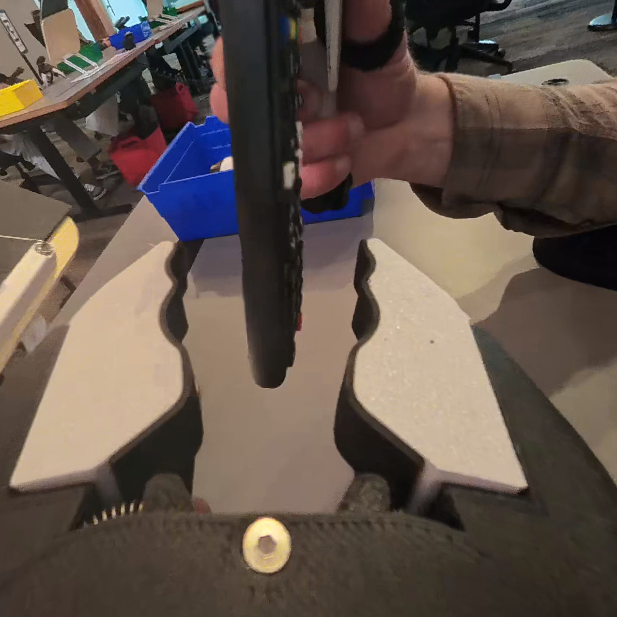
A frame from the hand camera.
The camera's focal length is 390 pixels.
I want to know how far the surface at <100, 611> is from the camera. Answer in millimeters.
45 millimeters
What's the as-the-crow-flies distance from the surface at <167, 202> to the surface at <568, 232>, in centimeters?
43.3 centimeters
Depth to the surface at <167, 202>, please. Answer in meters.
0.489 meters
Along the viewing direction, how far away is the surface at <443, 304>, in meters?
0.101 meters
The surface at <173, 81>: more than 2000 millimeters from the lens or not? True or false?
true
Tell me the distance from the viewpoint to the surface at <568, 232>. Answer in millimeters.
342 millimeters
